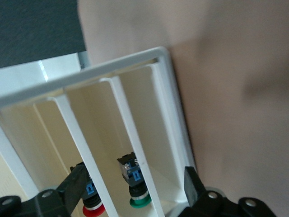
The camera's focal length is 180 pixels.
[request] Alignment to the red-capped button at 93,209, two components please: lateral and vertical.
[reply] 77mm to the left, 113mm down
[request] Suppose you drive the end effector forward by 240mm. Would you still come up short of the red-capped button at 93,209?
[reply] no
